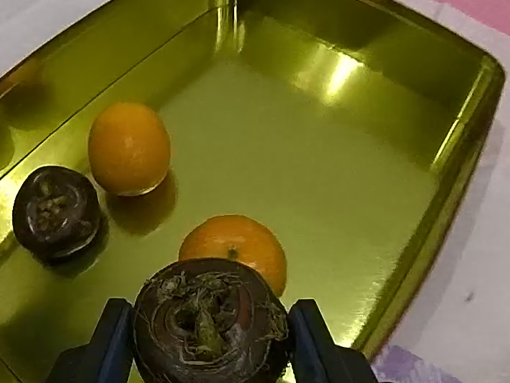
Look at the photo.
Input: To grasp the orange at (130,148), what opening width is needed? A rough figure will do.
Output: approx. 3 centimeters
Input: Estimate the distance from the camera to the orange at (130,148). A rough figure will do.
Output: approx. 17 centimeters
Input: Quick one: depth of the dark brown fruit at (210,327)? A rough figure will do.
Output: approx. 10 centimeters
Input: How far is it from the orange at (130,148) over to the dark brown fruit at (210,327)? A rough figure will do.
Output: approx. 9 centimeters
